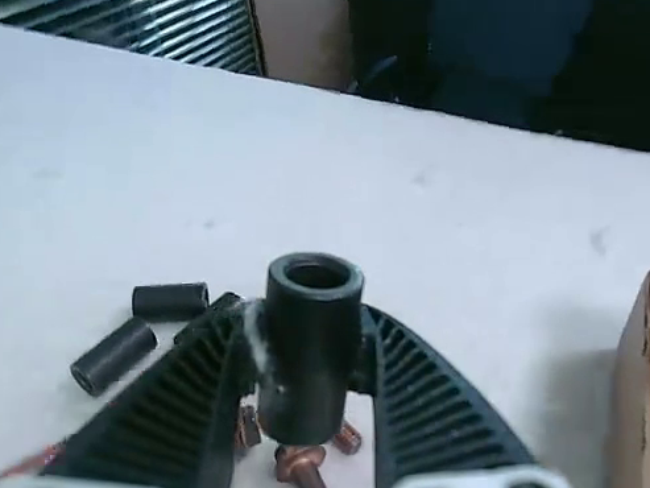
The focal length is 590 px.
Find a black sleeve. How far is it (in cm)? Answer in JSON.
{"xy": [313, 326], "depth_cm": 11.6}
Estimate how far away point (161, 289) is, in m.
0.288
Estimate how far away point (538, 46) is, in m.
0.589
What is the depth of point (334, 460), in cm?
23.4
